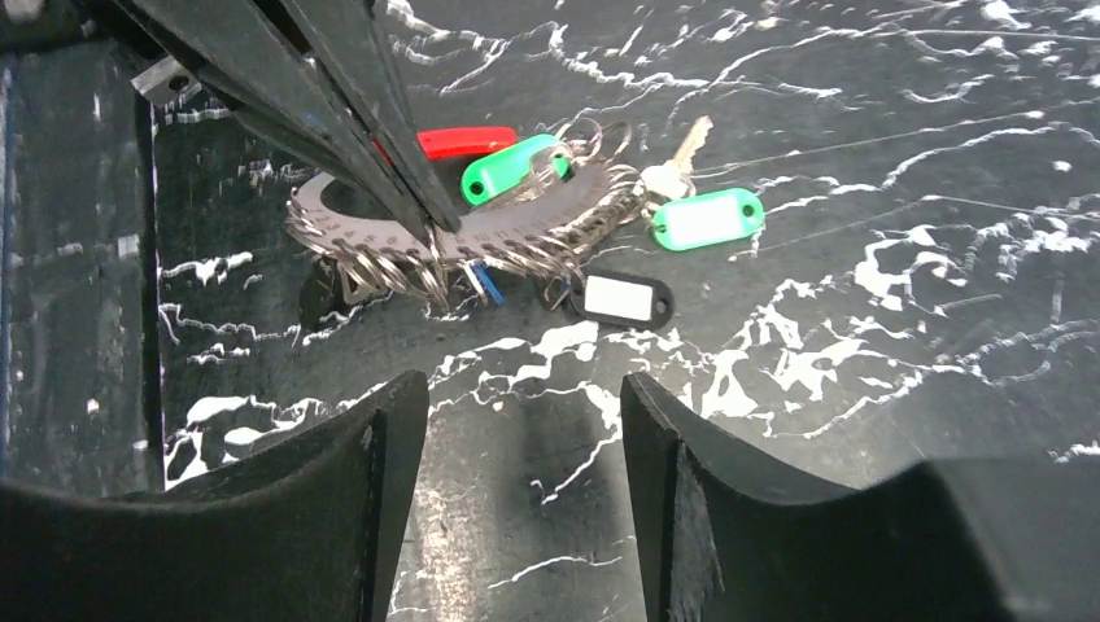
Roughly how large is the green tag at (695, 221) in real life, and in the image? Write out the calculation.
Physical span ≈ 5.0 cm
Edge pixels: (654, 231), (763, 207)
Span in the image = √((763 − 654)² + (231 − 207)²) = 112 px
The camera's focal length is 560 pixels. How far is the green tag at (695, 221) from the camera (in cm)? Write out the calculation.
Depth = focal length × physical span / span in the image = 560 × 5.0 / 112 = 25.0 cm
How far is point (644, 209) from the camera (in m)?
0.251
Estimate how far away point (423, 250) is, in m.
0.166
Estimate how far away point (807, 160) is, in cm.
25.4
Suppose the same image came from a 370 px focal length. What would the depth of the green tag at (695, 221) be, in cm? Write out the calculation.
Depth = focal length × physical span / span in the image = 370 × 5.0 / 112 = 16.5 cm
